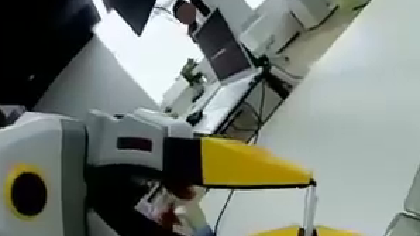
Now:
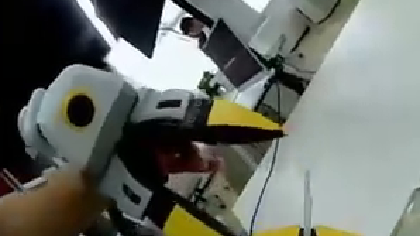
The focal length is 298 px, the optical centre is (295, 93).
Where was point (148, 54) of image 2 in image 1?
[138, 31]
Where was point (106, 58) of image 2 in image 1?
[94, 28]
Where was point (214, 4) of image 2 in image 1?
out of view
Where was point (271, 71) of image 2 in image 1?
[258, 69]
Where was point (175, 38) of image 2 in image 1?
[166, 20]
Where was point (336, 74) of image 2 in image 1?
[323, 85]
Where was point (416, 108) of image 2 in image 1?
[404, 131]
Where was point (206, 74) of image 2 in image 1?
[190, 61]
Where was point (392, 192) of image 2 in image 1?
[369, 212]
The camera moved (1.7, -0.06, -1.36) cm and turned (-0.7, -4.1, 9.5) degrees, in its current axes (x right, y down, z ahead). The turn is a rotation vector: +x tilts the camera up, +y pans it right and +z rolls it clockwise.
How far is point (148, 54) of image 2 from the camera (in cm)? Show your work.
Match in image 1: (138, 31)
Lens distortion: too large to triangulate
Estimated depth ≈ 114.7 cm
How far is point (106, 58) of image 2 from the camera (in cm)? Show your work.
Match in image 1: (94, 28)
Lens distortion: too large to triangulate
Estimated depth ≈ 372.7 cm
